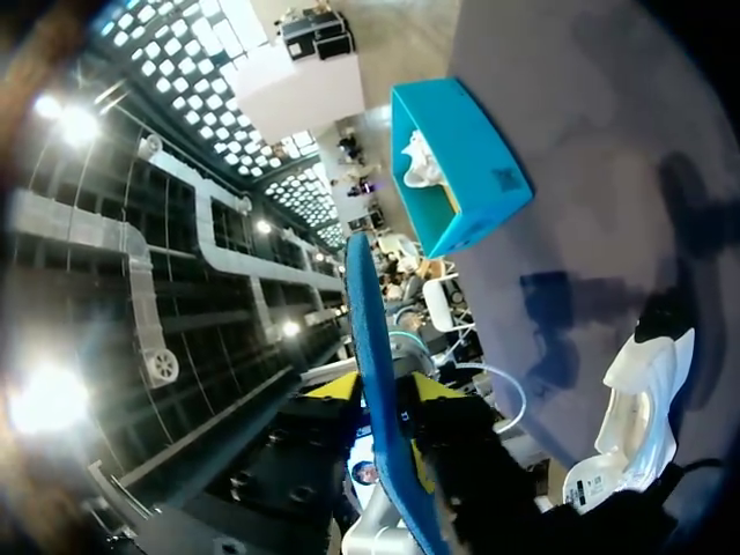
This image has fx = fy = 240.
Tell me the distance from the viewpoint to pixel column 471, row 305. Roughly is fine. -> It's about 3 feet away.
Tell me the distance from the viewpoint to pixel column 530, row 155. Roughly is fine. -> It's about 1 foot away.
Tell me the distance from the viewpoint to pixel column 211, row 274. Roughly is fine. -> It's about 16 feet away.
Tell me the distance from the viewpoint to pixel column 378, row 123. Roughly is fine. -> It's about 14 feet away.
Tell me the distance from the viewpoint to pixel column 273, row 305. Roughly is fine. -> It's about 22 feet away.
Tell me the distance from the viewpoint to pixel column 316, row 88. Roughly is fine. -> It's about 12 feet away.
What is the distance between the camera and pixel column 438, row 104? Roughly is fine. -> 1 foot from the camera.
